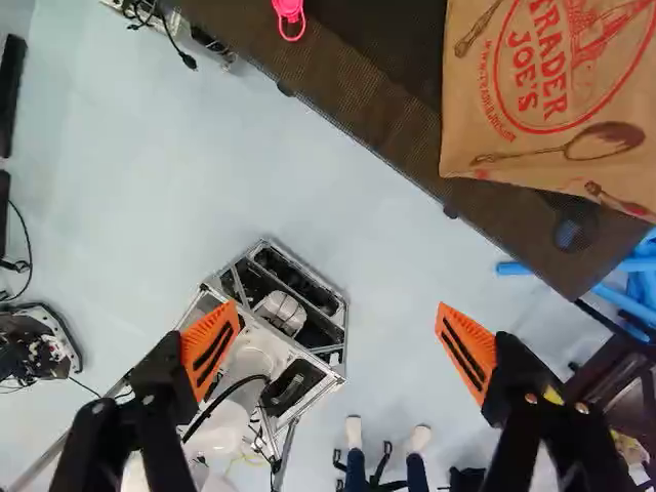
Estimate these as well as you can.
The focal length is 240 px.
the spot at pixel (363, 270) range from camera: 4.2 ft.
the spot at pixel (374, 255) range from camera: 4.1 ft.
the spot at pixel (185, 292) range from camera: 4.6 ft.
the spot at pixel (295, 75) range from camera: 1.5 ft.
